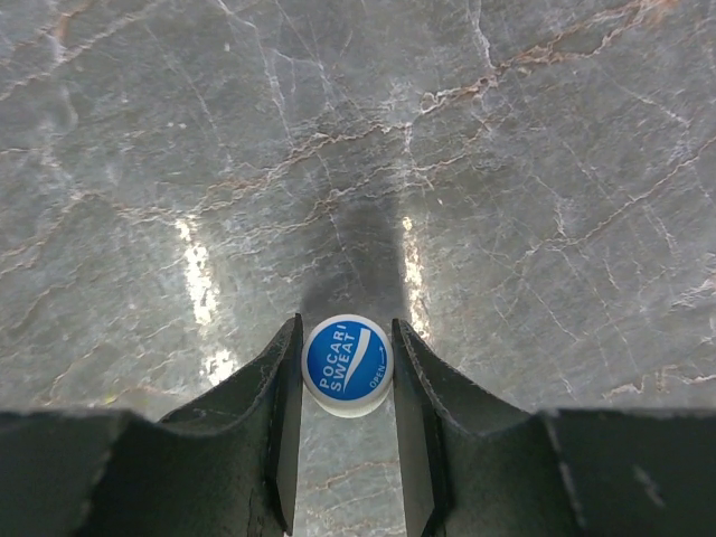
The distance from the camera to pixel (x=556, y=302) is 0.161 m.
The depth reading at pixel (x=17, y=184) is 0.146 m.
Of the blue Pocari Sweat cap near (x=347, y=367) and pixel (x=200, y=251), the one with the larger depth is pixel (x=200, y=251).
